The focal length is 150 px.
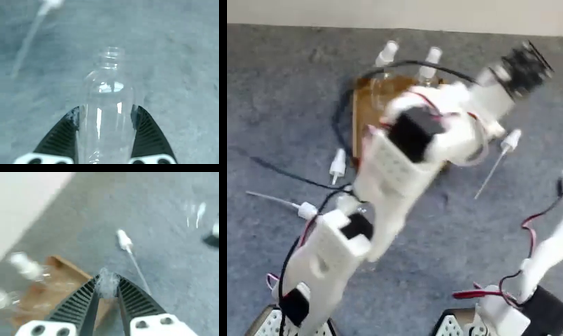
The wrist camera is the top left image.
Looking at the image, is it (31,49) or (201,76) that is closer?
(31,49)

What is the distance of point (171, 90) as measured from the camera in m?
0.249

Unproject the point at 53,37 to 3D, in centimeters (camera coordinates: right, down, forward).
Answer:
(-8.0, -6.1, 20.8)

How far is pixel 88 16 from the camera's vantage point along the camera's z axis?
0.703ft

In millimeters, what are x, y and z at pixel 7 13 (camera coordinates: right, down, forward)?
(-134, -88, 195)

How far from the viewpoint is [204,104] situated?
0.860 feet

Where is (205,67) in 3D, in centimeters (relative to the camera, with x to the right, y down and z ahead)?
(15.2, -2.4, 25.6)

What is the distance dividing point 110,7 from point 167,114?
0.186 metres

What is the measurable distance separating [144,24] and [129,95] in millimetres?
109

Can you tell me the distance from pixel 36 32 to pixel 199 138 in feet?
0.998

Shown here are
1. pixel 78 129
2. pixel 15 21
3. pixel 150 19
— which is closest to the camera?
pixel 78 129

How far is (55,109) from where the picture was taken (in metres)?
0.217

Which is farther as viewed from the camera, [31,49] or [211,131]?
[211,131]

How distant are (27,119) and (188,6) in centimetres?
29.3

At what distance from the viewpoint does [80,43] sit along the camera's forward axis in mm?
215

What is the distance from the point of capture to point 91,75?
8.36 inches

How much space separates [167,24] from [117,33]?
0.267ft

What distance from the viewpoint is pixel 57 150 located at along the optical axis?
8.2 cm

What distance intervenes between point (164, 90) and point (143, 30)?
10.0 centimetres

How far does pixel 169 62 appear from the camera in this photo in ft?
0.801

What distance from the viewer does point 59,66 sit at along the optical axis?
0.212 meters

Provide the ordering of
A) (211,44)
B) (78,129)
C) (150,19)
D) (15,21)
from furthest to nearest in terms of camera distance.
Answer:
(211,44), (150,19), (15,21), (78,129)
